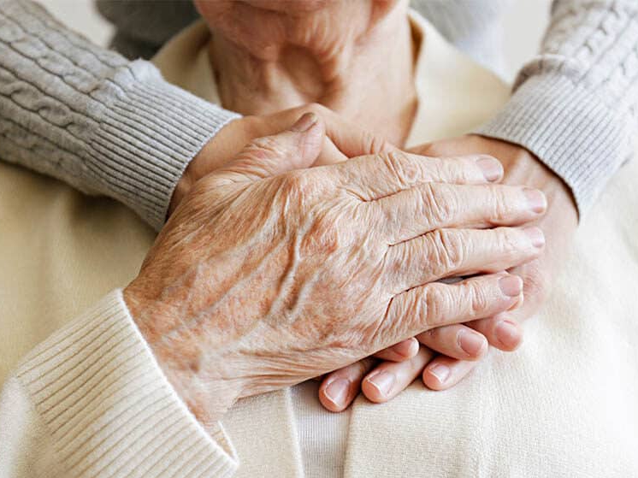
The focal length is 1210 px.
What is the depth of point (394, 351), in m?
0.519
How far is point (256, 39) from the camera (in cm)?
59.4
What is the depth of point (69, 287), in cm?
57.6
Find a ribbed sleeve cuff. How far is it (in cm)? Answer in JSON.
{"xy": [150, 139], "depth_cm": 56.5}
